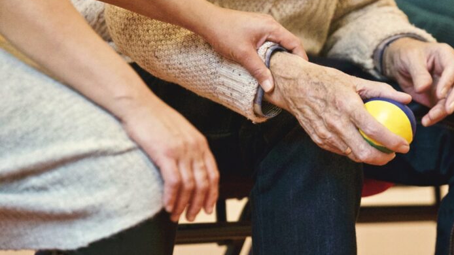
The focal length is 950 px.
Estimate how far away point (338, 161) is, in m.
1.084
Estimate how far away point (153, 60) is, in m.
1.067
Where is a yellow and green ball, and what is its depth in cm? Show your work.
Position in the image: (391, 119)
Edge pixels: (365, 101), (413, 137)
Apparent span = sqrt((413 - 365)**2 + (137 - 101)**2) = 60 px
True span ~ 6.4 cm
Distance from the camera = focal length * true span / apparent span = 950 * 6.4 / 60 = 101.3 cm
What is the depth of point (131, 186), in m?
0.864
